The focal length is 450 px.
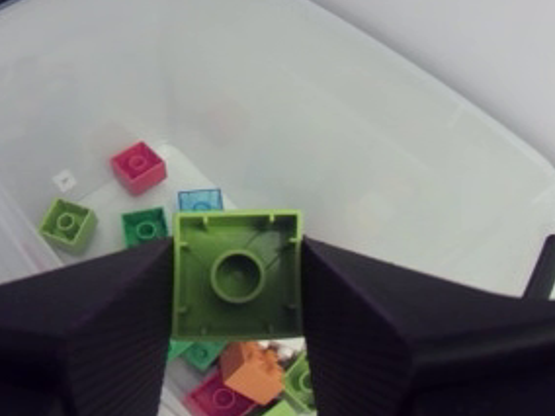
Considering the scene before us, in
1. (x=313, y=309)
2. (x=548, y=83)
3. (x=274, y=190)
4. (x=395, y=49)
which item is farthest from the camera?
(x=395, y=49)

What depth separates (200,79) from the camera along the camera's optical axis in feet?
0.959

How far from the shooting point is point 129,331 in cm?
6.7

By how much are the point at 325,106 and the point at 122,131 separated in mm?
167

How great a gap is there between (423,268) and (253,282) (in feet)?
0.596

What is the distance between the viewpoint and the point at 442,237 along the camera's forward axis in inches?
9.27

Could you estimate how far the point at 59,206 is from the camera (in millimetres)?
300

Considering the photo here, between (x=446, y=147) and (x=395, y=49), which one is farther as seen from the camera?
(x=395, y=49)

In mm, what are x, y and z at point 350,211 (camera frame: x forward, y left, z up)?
(274, -45, -3)

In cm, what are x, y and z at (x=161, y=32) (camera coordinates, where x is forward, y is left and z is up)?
(28.0, 8.0, 11.9)

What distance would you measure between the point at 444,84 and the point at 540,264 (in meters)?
0.394

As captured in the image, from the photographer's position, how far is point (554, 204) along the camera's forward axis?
170mm

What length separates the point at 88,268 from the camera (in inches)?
2.92

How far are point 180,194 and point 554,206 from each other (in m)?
0.245

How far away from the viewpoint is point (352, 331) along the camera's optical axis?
6.9 centimetres

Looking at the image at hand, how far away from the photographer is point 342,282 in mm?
74

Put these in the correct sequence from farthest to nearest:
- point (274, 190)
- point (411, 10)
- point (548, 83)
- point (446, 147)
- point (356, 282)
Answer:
point (411, 10), point (548, 83), point (274, 190), point (446, 147), point (356, 282)

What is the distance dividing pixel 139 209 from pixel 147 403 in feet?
0.891

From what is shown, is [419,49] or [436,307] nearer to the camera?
[436,307]

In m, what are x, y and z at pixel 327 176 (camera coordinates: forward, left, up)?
(0.269, -0.030, 0.019)

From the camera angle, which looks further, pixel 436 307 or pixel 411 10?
pixel 411 10

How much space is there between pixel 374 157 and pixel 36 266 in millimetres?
176

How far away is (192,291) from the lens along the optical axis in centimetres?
10.3
